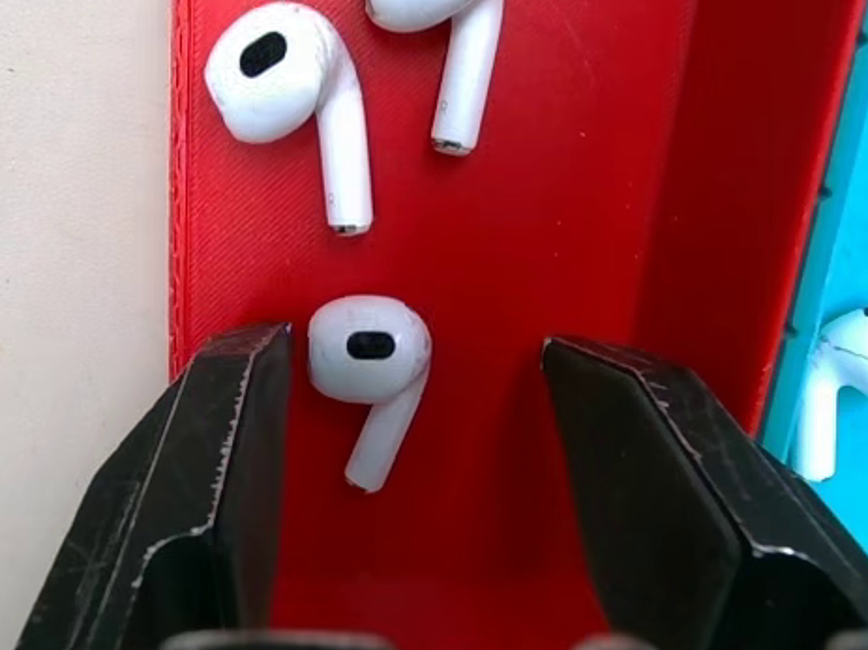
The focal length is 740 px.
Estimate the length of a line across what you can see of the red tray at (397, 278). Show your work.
Physical span: about 7.6 cm
Endpoints: (173, 278), (793, 278)
Apparent span = 793 - 173 = 620 px
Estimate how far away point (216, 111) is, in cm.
9.6
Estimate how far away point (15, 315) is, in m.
0.103
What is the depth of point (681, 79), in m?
0.101
